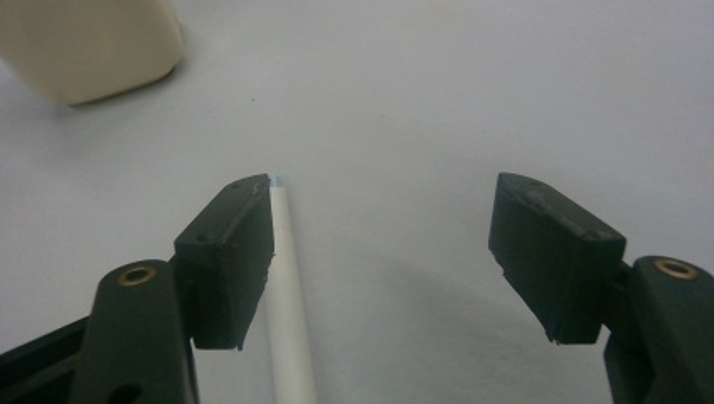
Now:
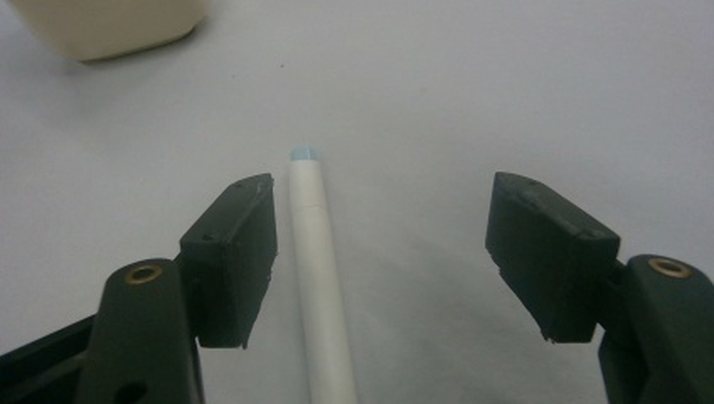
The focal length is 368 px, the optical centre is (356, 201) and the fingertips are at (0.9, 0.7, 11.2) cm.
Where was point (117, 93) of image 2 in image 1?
[102, 133]
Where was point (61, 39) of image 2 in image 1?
[50, 86]
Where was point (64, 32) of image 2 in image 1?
[53, 81]
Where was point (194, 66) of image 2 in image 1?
[173, 104]
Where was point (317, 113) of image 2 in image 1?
[285, 142]
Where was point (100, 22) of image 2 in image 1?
[85, 70]
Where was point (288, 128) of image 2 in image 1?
[258, 158]
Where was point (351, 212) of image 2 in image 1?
[316, 233]
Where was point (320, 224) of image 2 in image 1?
[286, 245]
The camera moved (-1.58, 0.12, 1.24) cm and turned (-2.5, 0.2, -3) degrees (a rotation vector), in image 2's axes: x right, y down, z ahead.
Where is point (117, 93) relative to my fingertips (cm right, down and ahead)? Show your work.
In image 1: (102, 133)
Lens distortion: small
With the camera's turn undone = (102, 133) rotated by (2.5, -0.2, 3) degrees = (102, 103)
Shift in x = 102 − 117 = -15 px
Pixels from centre = 102 − 356 = -254 px
Depth = (focal length × move right − pixels from centre × move ahead) / shift = (368 × (-1.58) − (-254) × 1.24) / (-15) = (-581.44 − (-314.96)) / (-15) = -266.48 / (-15) = 17.8 cm
Right of the camera ≈ -11.8 cm
Down from the camera ≈ -5.3 cm
Offset = (right, down, depth) − fingertips = (-11.8, -5.3, 17.8) − (0.9, 0.7, 11.2) = (-12.7, -6.0, 6.6) cm
Would closing now pinch that exact spot? no
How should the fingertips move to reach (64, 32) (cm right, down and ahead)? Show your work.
In image 1: (53, 81)
Lens distortion: small
With the camera's turn undone = (53, 81) rotated by (2.5, -0.2, 3) degrees = (53, 46)
Shift in y = 46 − 32 = 14 px
Pixels from centre = 46 − 201 = -155 px
Depth = (focal length × move down − pixels from centre × move ahead) / shift = (368 × 0.12 − (-155) × 1.24) / 14 = (44.16 − (-192.2)) / 14 = 236.36 / 14 = 16.9 cm
Right of the camera ≈ -13.6 cm
Down from the camera ≈ -7.9 cm
Offset = (right, down, depth) − fingertips = (-13.6, -7.9, 16.9) − (0.9, 0.7, 11.2) = (-14.5, -8.6, 5.7) cm
Would closing now pinch that exact spot? no
